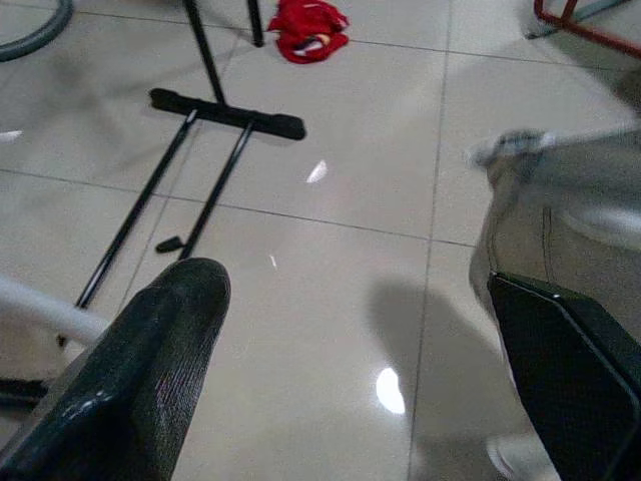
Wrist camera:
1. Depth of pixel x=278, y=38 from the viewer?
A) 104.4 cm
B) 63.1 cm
A
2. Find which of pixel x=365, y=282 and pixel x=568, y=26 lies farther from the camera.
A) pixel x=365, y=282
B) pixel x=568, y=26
B
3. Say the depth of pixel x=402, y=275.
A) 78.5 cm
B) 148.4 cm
A
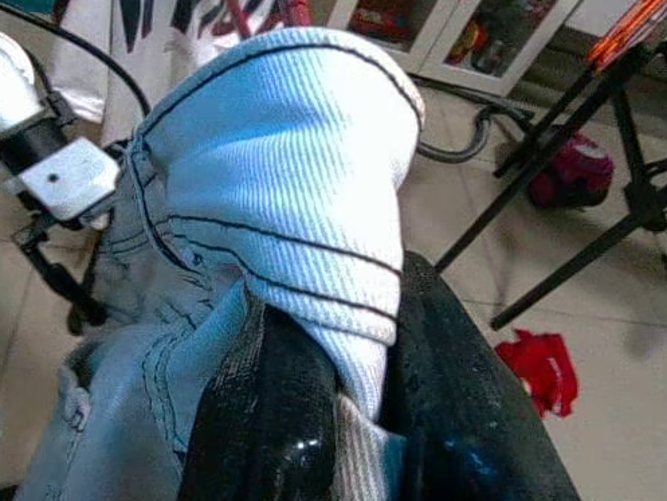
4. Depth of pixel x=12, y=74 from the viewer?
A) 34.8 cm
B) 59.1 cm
A
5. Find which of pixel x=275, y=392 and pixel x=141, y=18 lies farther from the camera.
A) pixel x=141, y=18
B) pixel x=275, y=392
A
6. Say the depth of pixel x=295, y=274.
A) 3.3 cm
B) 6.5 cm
B
